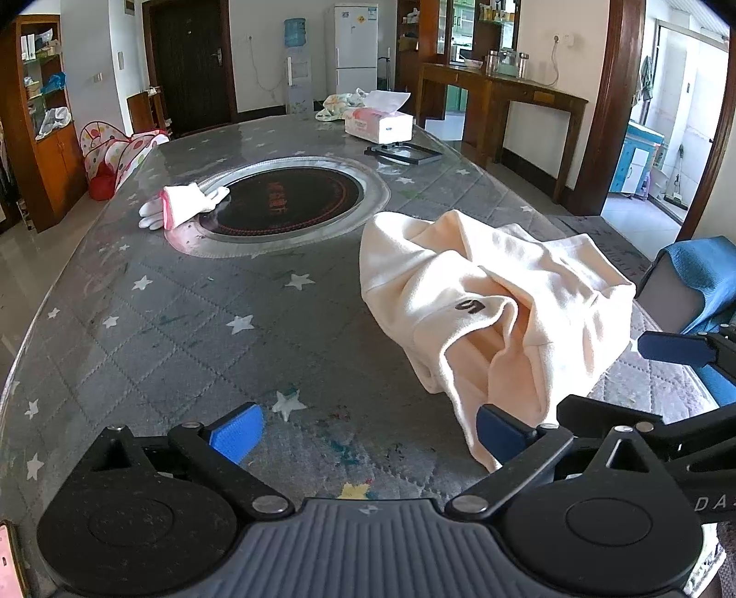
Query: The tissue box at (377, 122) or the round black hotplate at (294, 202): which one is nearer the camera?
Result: The round black hotplate
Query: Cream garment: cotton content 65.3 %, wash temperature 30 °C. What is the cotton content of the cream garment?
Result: 65.3 %
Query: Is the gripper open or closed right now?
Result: It is open.
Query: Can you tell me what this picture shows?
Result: A gripper with blue-tipped fingers is over a grey table with a star pattern, where a crumpled cream garment, a tissue box, white gloves and a round black panel are lying, with a fridge and wooden furniture in the room behind.
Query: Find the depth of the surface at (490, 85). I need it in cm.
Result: 128.9 centimeters
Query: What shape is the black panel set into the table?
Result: The black panel is round.
